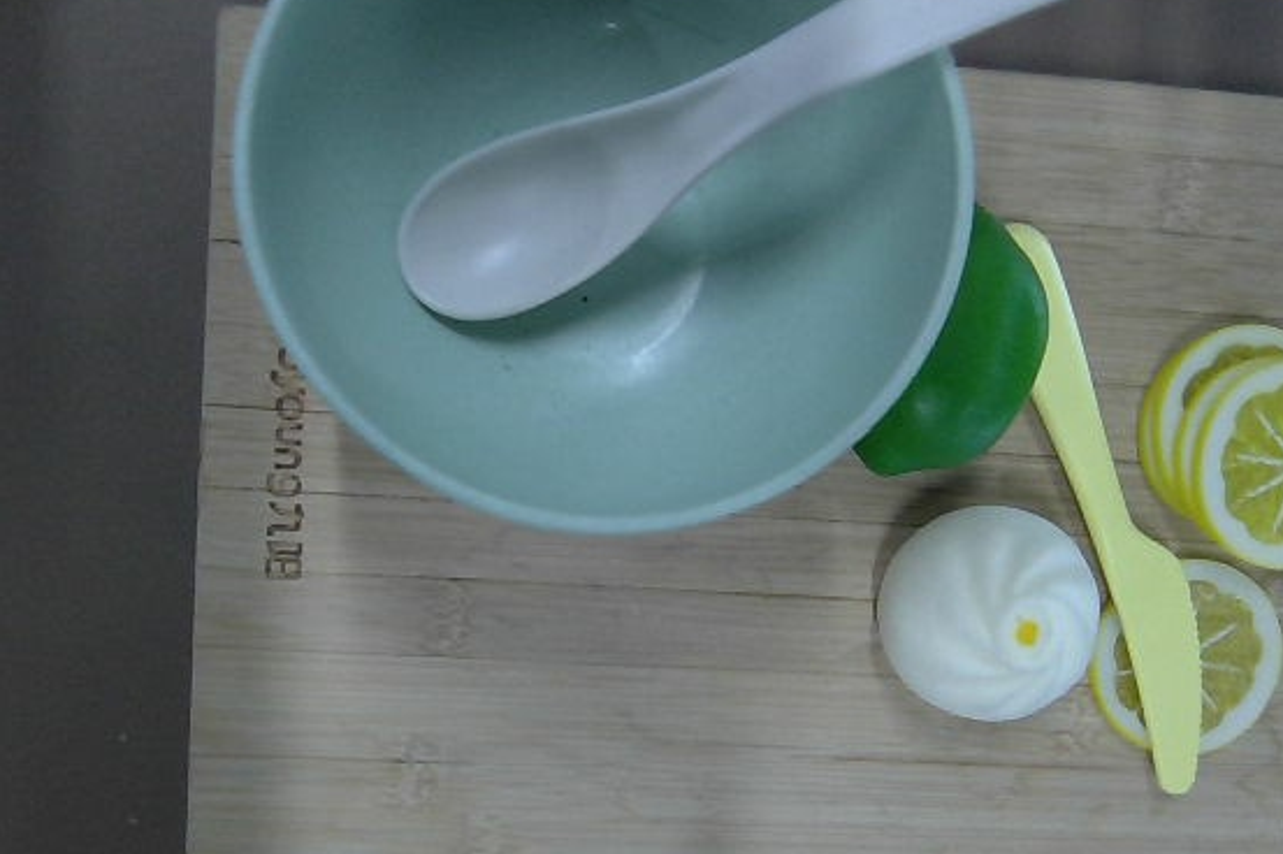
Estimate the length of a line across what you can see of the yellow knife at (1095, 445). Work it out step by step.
Actual size ~ 16.5 cm
Endpoints: (1023, 225), (1196, 754)
Size in the image = sqrt((1196 - 1023)**2 + (754 - 225)**2) = 557 px
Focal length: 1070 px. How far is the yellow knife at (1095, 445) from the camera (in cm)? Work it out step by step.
Distance = focal length * actual size / size in the image = 1070 * 16.5 / 557 = 31.7 cm
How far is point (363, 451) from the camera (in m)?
0.30
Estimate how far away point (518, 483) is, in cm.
20.2
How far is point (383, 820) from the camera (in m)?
0.30
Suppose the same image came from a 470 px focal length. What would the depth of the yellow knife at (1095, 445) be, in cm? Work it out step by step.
Distance = focal length * actual size / size in the image = 470 * 16.5 / 557 = 13.9 cm
